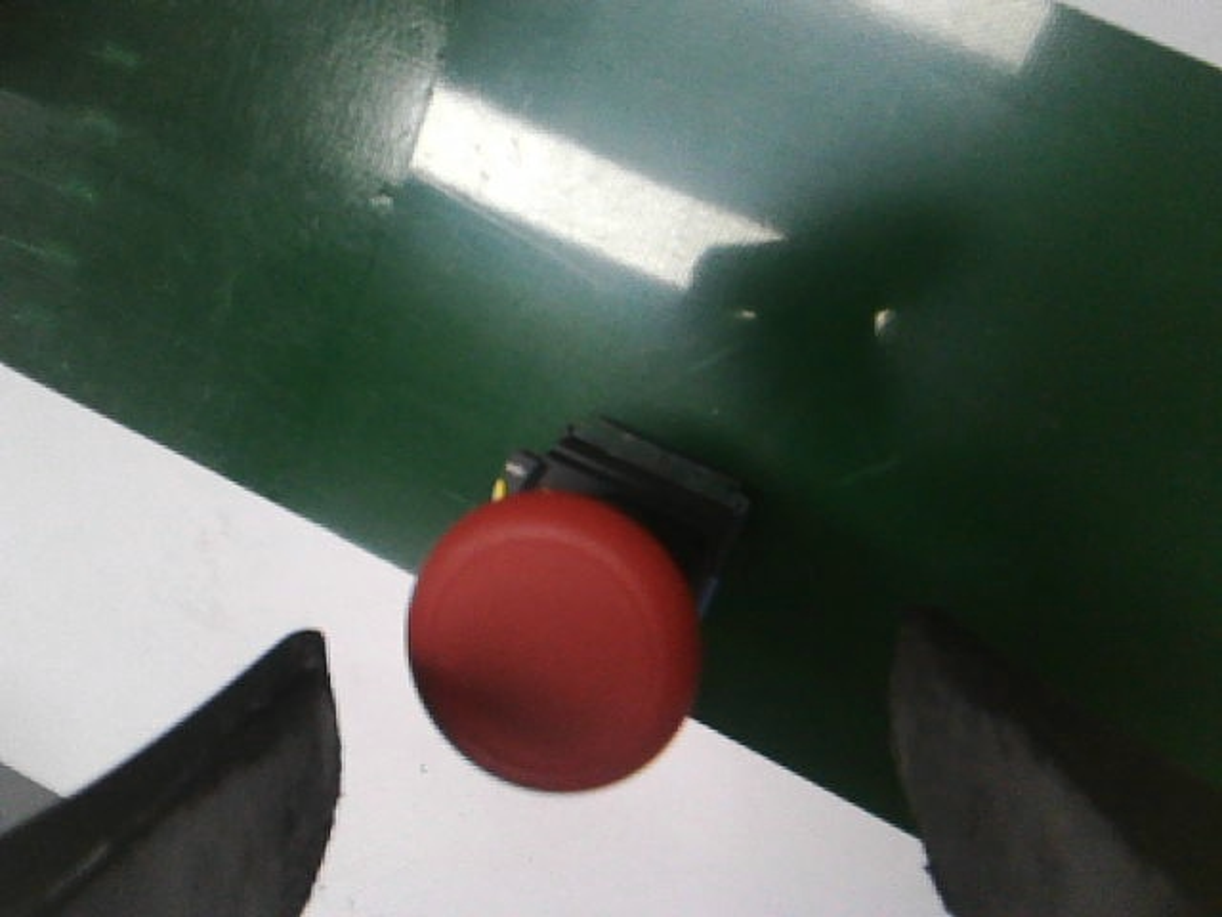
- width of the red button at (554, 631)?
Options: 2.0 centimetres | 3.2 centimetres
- 3.2 centimetres
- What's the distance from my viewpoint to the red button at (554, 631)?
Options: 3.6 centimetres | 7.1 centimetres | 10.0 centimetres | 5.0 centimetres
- 10.0 centimetres
